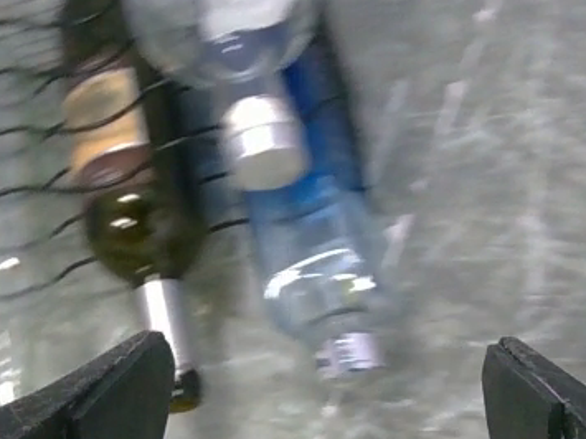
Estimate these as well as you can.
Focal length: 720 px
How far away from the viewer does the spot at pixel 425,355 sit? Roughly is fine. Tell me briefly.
About 17in.

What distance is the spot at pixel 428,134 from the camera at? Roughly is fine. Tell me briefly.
20in, roughly.

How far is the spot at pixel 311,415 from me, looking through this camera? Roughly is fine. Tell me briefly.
17in.

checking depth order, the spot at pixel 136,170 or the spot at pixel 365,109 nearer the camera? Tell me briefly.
The spot at pixel 136,170, it seems.

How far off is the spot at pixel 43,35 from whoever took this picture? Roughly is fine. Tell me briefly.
Its depth is about 23in.

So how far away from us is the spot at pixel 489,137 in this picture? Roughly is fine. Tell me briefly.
Around 19in.

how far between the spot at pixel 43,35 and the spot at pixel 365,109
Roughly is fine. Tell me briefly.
They're about 11in apart.

